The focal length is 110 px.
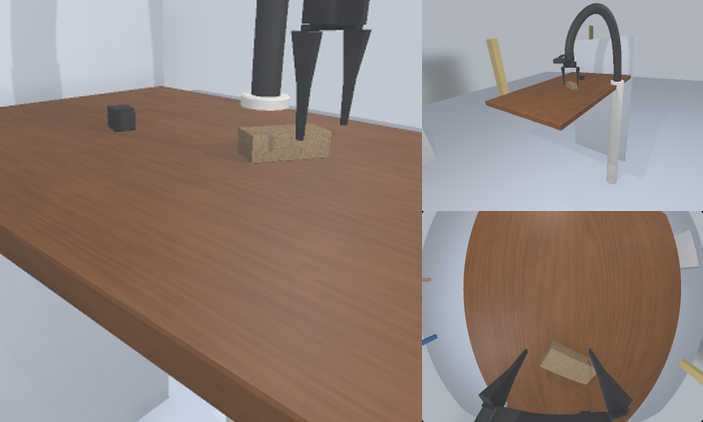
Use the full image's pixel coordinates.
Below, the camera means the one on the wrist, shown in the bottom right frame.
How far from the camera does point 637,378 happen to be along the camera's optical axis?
22.8 centimetres

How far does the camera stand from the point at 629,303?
0.185 metres

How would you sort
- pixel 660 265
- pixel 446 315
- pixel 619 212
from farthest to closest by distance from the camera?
pixel 446 315 > pixel 660 265 > pixel 619 212

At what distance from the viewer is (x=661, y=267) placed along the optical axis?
16.6 cm

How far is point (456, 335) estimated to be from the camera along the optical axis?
1206 millimetres

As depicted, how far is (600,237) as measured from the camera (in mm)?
159

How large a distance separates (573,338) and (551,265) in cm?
13.8

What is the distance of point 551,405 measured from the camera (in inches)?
9.69

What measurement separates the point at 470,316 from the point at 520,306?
143 mm

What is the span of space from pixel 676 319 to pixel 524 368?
43.7cm

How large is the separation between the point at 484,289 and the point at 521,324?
0.111 metres

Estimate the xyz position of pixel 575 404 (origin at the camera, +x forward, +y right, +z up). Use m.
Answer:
(0.245, 0.040, -0.260)

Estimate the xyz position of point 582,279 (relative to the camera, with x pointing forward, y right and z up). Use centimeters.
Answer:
(17.8, 3.4, 6.3)

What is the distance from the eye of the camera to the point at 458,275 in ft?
3.307

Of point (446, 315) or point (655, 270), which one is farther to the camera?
point (446, 315)

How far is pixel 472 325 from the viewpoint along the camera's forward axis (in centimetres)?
19.6

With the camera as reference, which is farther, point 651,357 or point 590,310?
point 651,357
